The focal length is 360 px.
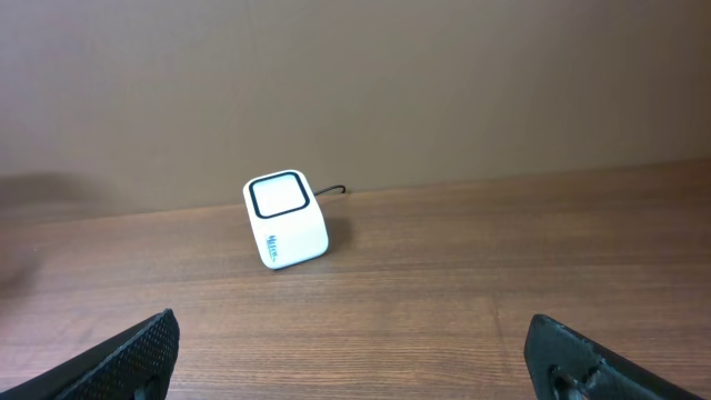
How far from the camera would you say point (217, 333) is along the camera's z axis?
1.219ft

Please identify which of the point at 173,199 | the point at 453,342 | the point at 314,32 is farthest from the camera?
the point at 173,199

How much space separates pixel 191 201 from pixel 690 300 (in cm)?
71.7

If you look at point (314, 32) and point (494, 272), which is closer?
point (494, 272)

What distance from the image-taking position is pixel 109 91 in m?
0.608

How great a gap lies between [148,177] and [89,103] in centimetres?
15.5

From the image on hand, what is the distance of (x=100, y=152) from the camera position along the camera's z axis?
664 mm

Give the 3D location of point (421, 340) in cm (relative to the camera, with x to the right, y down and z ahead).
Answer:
(6.3, 12.7, 32.3)

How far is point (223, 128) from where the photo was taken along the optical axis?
2.016ft

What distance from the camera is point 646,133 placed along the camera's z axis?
54.0cm

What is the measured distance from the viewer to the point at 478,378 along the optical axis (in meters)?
0.282

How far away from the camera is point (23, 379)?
0.357 m

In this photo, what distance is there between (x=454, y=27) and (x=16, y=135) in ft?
2.620

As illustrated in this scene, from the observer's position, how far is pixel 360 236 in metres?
0.505

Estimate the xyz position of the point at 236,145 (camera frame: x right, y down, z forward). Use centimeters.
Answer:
(-20.1, -9.4, 62.6)

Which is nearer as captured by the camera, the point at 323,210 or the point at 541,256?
the point at 541,256

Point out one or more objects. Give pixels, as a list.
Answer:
- thin cable (340, 187)

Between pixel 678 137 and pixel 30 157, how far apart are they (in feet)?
3.673
